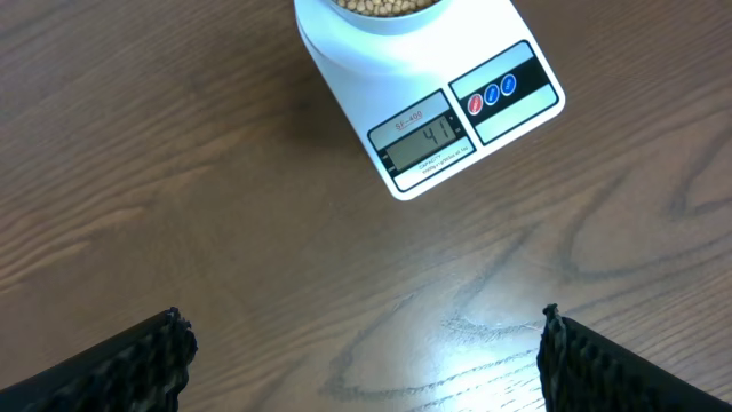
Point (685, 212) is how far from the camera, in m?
0.280
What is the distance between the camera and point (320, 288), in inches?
12.0
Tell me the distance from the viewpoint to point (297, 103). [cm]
31.5
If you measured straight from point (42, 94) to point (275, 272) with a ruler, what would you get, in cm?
27.6
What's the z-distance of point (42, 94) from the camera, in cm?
34.1
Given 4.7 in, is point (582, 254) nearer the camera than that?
No
